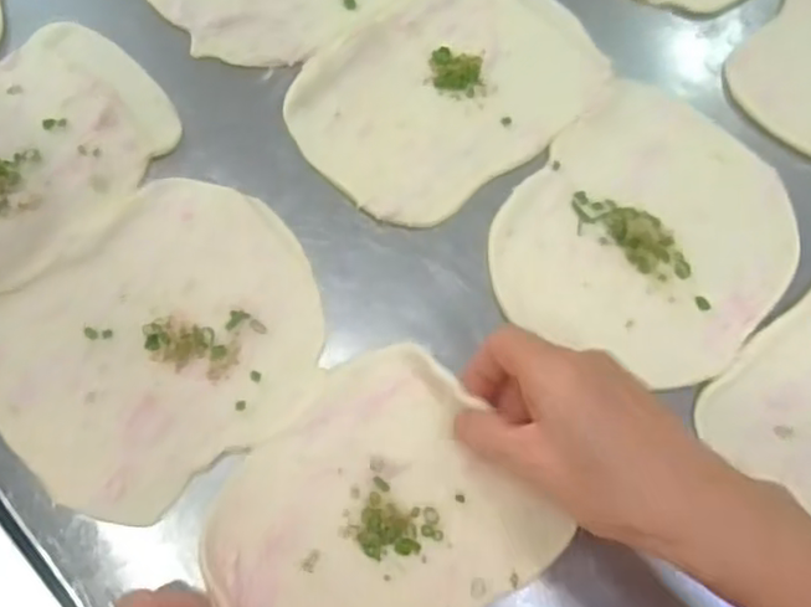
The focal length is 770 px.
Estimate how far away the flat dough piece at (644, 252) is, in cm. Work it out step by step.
Edges: (708, 117), (542, 337)
Actual size ≈ 14.6 cm
Size in pixels = √((708 − 542)² + (337 − 117)²) = 276 px
Depth = focal length × actual size ÷ size in pixels = 770 × 14.6 ÷ 276 = 40.7 cm
